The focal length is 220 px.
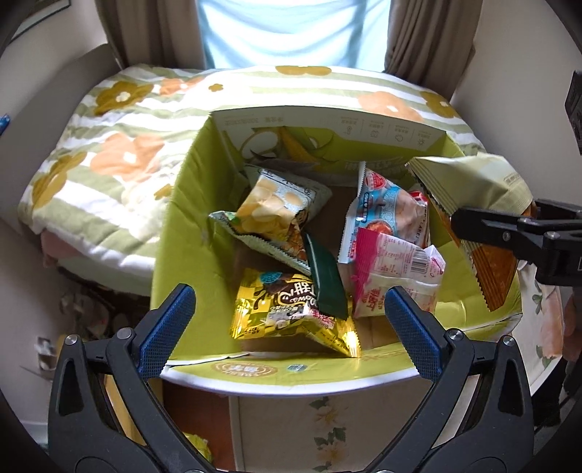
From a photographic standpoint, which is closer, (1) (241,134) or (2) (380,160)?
(1) (241,134)

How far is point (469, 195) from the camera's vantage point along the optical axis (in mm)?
97

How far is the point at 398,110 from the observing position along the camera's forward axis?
776 millimetres

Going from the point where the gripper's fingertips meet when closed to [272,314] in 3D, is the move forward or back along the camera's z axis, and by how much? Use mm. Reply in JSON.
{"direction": "forward", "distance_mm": 50}

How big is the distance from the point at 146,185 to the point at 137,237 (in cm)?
16.8

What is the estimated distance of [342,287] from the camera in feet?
0.72

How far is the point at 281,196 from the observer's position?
0.23m

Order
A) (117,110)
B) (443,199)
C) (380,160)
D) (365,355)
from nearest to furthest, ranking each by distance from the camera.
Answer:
1. (443,199)
2. (365,355)
3. (380,160)
4. (117,110)

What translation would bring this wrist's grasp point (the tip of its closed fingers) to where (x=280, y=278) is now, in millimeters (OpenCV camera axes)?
(-10, 19, 81)

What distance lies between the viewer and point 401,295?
0.307 feet

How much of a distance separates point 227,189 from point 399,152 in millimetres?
230

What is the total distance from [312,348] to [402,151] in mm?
264

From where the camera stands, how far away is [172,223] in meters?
0.15

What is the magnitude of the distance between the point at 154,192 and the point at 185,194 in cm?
43.7

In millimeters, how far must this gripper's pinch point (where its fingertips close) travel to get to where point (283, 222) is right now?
87

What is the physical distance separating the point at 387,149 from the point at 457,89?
1353mm

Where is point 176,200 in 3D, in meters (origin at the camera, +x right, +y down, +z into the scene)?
(-0.089, -0.017, 0.159)

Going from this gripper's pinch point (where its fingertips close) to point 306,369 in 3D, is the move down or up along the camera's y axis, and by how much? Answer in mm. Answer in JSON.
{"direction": "down", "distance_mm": 72}

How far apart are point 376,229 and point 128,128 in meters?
0.85

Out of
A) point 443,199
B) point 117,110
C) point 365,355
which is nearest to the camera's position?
point 443,199

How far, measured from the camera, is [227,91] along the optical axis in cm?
77.0

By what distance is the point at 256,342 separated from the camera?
0.20m

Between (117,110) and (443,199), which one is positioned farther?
(117,110)

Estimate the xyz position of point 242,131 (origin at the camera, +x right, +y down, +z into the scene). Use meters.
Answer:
(-0.056, -0.106, 0.243)

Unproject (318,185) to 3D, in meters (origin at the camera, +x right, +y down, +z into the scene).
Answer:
(0.036, -0.047, 0.281)

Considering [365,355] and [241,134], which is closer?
[365,355]

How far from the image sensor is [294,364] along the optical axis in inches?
6.01
